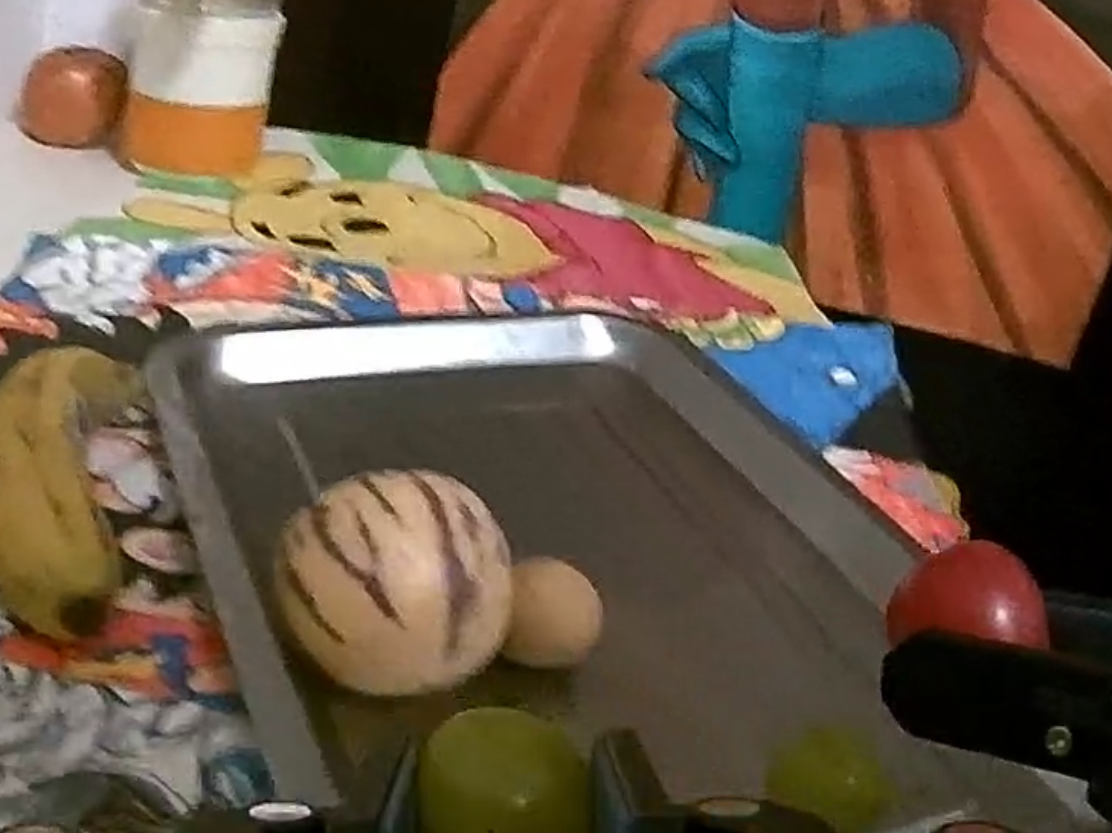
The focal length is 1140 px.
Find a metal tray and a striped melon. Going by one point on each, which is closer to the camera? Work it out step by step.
Metal tray: pixel (740, 571), depth ~ 33.0 cm
Striped melon: pixel (394, 571), depth ~ 23.5 cm
Comparison: 23.5 < 33.0
Closer to the camera: striped melon
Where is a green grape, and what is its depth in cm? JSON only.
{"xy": [504, 791], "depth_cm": 13.9}
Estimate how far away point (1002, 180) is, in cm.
86.0
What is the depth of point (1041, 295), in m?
0.906
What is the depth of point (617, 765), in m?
0.130
